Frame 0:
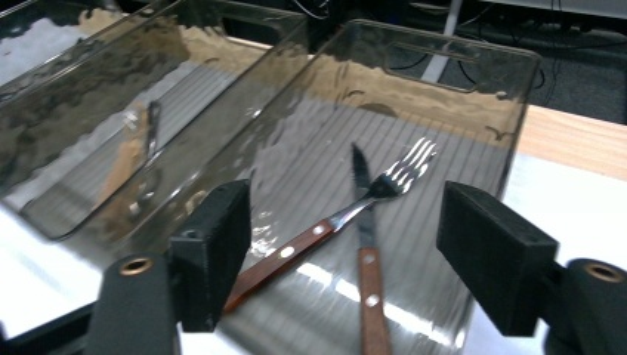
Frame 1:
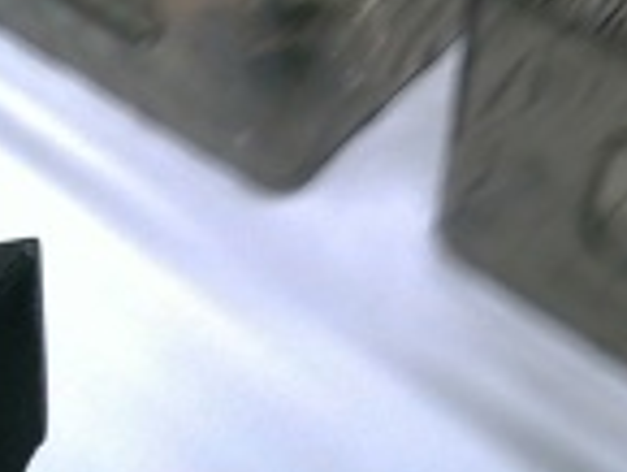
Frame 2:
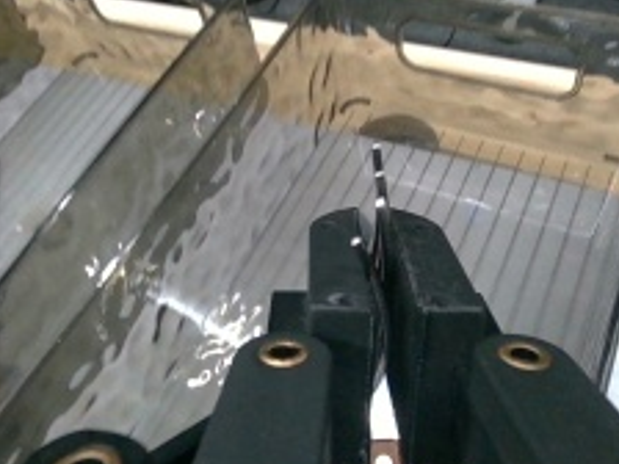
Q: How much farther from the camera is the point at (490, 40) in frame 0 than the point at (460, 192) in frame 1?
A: 132.0 cm
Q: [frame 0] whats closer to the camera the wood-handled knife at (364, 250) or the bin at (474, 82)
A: the wood-handled knife
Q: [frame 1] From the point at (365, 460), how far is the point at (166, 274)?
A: 6.3 cm
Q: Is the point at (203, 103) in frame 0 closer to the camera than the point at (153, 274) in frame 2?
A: no
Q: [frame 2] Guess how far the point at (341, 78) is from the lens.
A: 31.8 cm
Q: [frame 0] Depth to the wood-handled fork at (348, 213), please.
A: 24.7 cm
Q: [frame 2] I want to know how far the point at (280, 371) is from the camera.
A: 6.7 cm
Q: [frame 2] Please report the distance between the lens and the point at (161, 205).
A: 21.7 cm
